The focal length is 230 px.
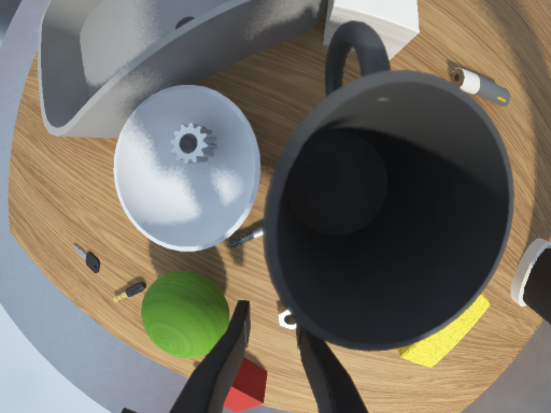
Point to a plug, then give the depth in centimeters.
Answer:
(130, 292), 17.6 centimeters

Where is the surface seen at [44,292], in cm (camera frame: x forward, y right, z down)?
(139.3, -242.2, 89.8)

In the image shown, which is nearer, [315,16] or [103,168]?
[315,16]

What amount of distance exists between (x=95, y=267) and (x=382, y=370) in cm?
33.3

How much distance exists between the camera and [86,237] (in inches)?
7.06

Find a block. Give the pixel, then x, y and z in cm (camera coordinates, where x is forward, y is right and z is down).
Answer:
(246, 387), at (16.1, -2.6, 16.5)

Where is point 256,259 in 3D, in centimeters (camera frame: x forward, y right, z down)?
(16.9, -1.4, 4.0)

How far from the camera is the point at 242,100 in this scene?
14.6 cm

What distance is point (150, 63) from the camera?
93 mm

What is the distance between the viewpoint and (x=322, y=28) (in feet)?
0.43

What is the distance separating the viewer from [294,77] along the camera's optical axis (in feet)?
0.46

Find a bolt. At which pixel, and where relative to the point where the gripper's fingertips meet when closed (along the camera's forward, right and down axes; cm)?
[245,238], offset (2.3, -1.9, -4.8)

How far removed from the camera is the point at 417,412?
0.22 meters

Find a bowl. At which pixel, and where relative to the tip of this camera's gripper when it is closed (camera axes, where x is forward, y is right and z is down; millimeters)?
(177,187), offset (22, -71, -84)

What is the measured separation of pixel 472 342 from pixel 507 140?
249mm

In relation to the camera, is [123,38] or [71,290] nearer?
[123,38]

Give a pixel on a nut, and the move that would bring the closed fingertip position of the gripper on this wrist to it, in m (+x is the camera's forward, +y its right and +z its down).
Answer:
(287, 319), offset (0.040, 0.012, 0.025)

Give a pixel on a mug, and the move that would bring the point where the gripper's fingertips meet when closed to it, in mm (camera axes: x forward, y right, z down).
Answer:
[386, 203], offset (9, 78, -72)

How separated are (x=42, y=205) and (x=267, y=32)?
312 millimetres

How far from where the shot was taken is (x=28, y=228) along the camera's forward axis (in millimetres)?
190

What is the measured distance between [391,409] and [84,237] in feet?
1.50

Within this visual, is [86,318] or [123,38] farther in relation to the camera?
[86,318]

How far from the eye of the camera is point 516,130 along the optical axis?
12.8 cm
